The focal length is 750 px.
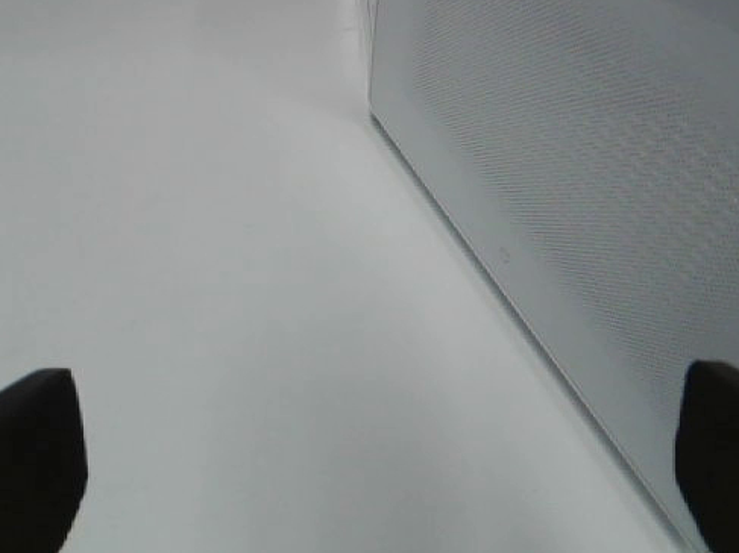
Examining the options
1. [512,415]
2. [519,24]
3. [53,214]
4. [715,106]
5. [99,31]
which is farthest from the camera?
[99,31]

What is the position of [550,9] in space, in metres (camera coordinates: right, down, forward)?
(0.081, -0.119, 0.327)

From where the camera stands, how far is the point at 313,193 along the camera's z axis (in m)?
0.504

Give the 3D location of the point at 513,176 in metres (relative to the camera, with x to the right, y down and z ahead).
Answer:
(0.078, -0.054, 0.401)

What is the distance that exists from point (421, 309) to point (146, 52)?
12.49 inches

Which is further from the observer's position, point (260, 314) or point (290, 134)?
point (290, 134)

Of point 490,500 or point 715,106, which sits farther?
point 490,500

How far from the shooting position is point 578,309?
0.389 metres

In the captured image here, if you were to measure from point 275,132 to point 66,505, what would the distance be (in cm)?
44.3

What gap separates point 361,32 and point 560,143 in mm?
315

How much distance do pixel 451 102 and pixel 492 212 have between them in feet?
0.228

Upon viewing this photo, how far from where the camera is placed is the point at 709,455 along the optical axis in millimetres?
113

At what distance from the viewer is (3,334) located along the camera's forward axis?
0.425 metres

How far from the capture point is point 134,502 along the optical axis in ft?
1.221

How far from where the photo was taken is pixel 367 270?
0.466 meters

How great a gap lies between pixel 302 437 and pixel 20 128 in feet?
1.017

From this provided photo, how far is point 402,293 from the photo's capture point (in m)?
0.456

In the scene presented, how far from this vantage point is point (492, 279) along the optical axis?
1.529 feet

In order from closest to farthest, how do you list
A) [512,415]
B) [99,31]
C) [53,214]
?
[512,415]
[53,214]
[99,31]

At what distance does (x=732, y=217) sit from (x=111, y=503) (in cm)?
30.4

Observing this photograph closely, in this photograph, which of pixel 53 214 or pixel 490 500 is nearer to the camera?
pixel 490 500

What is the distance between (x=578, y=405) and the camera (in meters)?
0.417

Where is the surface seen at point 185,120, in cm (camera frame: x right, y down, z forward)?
(-13.3, -11.4, 54.1)
